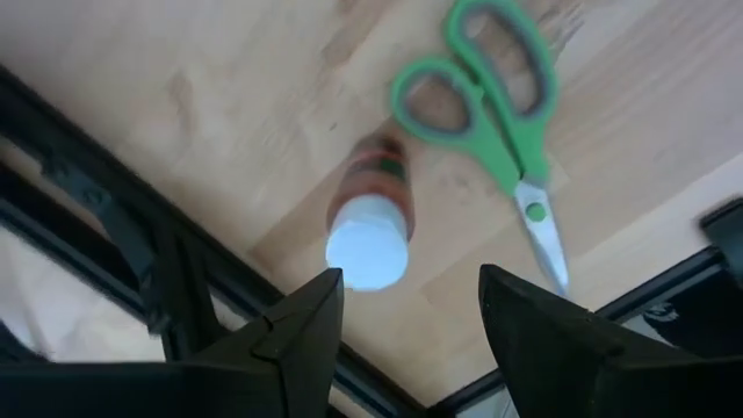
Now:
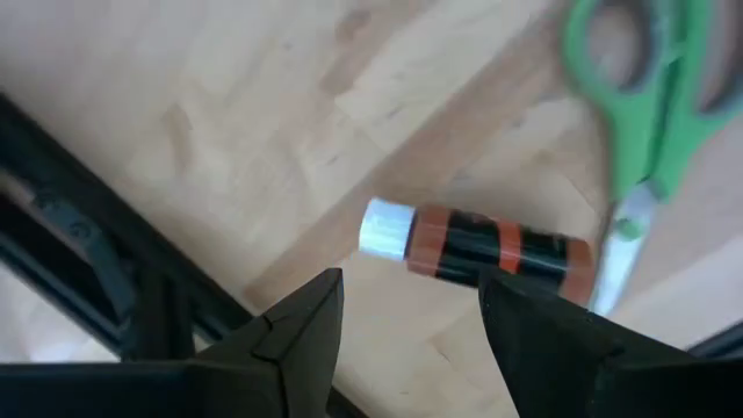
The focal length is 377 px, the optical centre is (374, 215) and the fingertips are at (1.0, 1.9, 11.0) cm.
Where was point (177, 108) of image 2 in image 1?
[180, 77]
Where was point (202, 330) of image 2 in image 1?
[213, 287]
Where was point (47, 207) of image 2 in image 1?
[58, 173]
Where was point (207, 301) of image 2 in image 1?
[215, 259]
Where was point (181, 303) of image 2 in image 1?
[194, 261]
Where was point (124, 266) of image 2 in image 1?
[139, 228]
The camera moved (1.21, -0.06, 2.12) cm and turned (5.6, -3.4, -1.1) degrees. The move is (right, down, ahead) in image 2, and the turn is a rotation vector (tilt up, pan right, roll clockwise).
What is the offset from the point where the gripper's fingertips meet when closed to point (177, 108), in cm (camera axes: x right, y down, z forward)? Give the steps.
Match in image 1: (180, 77)
Lens distortion: small
Corrected for the turn = (180, 77) rotated by (-5.6, 3.4, 1.1) degrees = (215, 117)
Disparity in x = 215 - 177 = 38 px
Pixels from centre = 215 - 374 = -159 px
Depth = (focal length * move right - pixels from centre * move ahead) / disparity = (377 * 1.21 - (-159) * 2.12) / 38 = (456.17 - (-337.08)) / 38 = 793.25 / 38 = 20.9 cm
Right of the camera = (x - centre x) * depth / focal length = (177 - 374) * 20.9 / 377 = -10.9 cm
Down from the camera = (y - centre y) * depth / focal length = (108 - 215) * 20.9 / 377 = -5.9 cm
Offset = (right, down, depth) - fingertips = (-10.9, -5.9, 20.9) - (1.0, 1.9, 11.0) = (-11.9, -7.8, 9.9) cm
Between the fingers? no
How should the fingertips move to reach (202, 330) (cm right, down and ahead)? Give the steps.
Match in image 1: (213, 287)
Lens distortion: small
Corrected for the turn = (213, 287) rotated by (-5.6, 3.4, 1.1) degrees = (234, 321)
Disparity in x = 234 - 202 = 32 px
Pixels from centre = 234 - 374 = -140 px
Depth = (focal length * move right - pixels from centre * move ahead) / disparity = (377 * 1.21 - (-140) * 2.12) / 32 = (456.17 - (-296.8)) / 32 = 752.97 / 32 = 23.5 cm
Right of the camera = (x - centre x) * depth / focal length = (202 - 374) * 23.5 / 377 = -10.7 cm
Down from the camera = (y - centre y) * depth / focal length = (330 - 215) * 23.5 / 377 = 7.2 cm
Offset = (right, down, depth) - fingertips = (-10.7, 7.2, 23.5) - (1.0, 1.9, 11.0) = (-11.7, 5.3, 12.5) cm
Between the fingers? no
